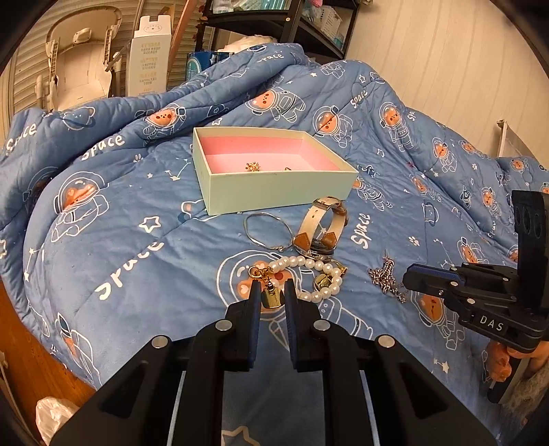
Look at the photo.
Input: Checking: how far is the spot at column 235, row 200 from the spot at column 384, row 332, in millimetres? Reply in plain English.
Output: In the real scene, the spot at column 235, row 200 and the spot at column 384, row 332 are separated by 192 mm, point to point.
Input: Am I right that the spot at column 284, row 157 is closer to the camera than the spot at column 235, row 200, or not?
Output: No
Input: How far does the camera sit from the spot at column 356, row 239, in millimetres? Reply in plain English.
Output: The distance from the camera to the spot at column 356, row 239 is 238 mm.
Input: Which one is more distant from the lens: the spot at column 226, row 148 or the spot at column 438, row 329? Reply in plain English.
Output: Comparing how far the spot at column 226, row 148 and the spot at column 438, row 329 are from the camera, the farther is the spot at column 226, row 148.
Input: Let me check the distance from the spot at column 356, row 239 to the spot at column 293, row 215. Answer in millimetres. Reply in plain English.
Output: A string stretched from the spot at column 356, row 239 to the spot at column 293, row 215 would measure 81 mm.
